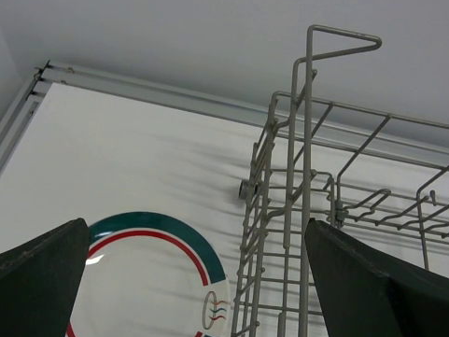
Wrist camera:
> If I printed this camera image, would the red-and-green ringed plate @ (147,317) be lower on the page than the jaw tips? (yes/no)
Yes.
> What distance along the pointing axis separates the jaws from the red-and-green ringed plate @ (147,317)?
Still 6.3 cm.
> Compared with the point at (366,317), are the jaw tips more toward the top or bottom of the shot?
The jaw tips are closer to the top edge than the point at (366,317).
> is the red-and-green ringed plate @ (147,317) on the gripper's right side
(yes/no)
No.
